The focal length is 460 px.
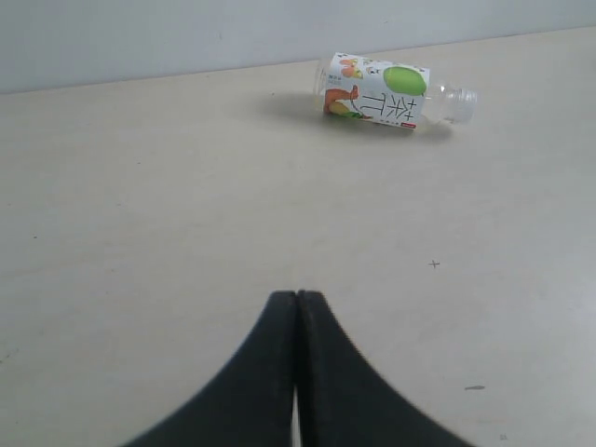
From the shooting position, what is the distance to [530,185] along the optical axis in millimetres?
474

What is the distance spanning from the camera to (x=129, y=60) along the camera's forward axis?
56.2cm

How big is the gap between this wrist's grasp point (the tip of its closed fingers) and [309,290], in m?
0.239

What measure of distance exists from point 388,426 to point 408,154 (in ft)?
1.502

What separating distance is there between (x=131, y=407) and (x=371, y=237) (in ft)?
0.741

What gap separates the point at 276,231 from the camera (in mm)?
399

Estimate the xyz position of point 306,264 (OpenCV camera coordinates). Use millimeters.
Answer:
(9, 50, 374)

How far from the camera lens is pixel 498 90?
0.626 meters

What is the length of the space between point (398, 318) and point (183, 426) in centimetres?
30.1

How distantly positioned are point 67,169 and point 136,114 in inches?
4.42

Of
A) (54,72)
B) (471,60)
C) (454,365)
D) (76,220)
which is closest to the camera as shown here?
(454,365)

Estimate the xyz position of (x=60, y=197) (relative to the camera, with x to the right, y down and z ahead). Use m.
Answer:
(-0.211, -0.004, 0.412)

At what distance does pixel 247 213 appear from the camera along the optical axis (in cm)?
41.4

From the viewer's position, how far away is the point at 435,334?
1.097 ft

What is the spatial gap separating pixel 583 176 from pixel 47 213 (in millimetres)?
528

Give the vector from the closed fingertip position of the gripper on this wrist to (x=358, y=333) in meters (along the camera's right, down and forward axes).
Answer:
(0.043, 0.063, 0.211)

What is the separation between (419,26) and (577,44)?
0.971 ft

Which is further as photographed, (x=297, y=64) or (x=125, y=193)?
(x=297, y=64)

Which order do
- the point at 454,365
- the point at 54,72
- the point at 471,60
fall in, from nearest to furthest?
the point at 454,365
the point at 54,72
the point at 471,60

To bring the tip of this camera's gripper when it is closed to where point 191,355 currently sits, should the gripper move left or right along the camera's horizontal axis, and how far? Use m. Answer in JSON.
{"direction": "left", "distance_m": 0.072}

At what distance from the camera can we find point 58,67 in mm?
535

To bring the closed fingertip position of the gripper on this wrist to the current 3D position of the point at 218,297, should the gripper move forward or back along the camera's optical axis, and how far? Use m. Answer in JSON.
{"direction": "forward", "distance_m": 0.225}

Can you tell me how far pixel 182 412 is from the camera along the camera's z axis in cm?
6.6

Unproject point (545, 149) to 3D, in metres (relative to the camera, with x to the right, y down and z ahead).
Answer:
(0.283, -0.060, 0.526)

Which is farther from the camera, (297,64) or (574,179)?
(297,64)

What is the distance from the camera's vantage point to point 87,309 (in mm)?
330

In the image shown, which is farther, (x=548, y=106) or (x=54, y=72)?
(x=548, y=106)
